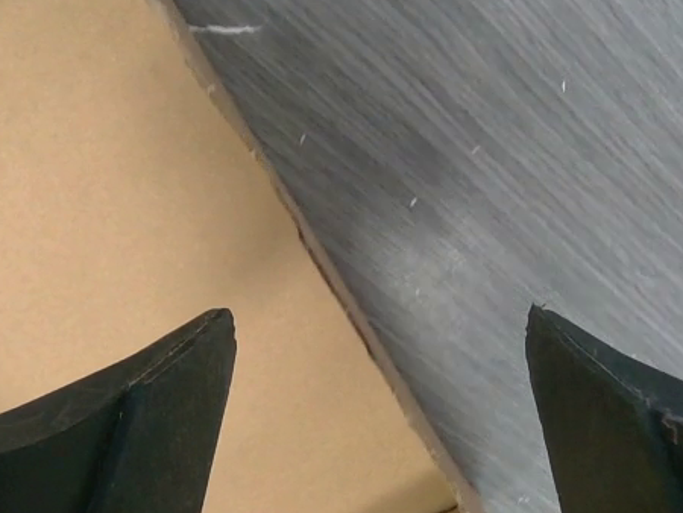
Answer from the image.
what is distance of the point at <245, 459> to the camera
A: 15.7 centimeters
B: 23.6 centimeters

B

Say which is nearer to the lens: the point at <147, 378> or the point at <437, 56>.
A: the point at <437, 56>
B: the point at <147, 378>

B

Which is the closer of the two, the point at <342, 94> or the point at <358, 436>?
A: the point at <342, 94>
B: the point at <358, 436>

A

